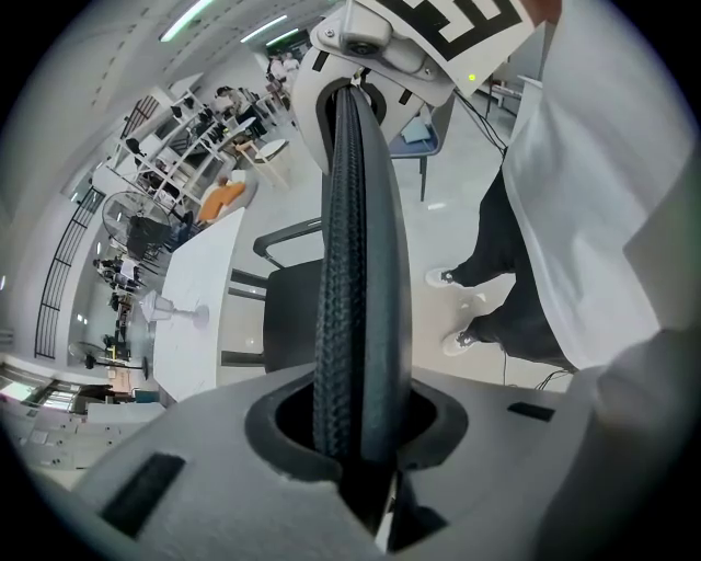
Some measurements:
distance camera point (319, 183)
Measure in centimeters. 158.9
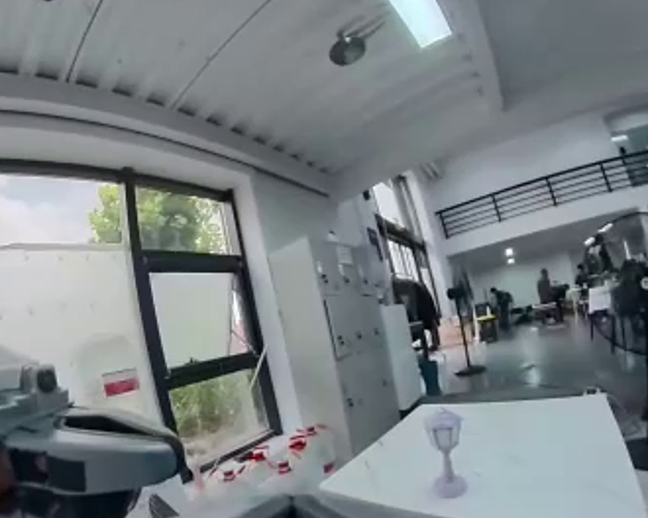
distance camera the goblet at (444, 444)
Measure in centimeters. 48.6
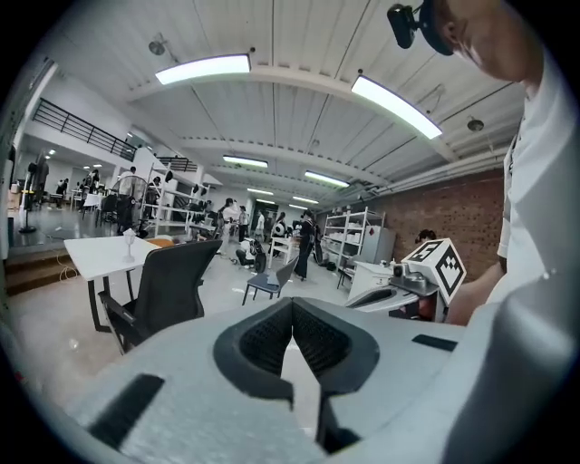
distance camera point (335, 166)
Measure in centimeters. 309.5
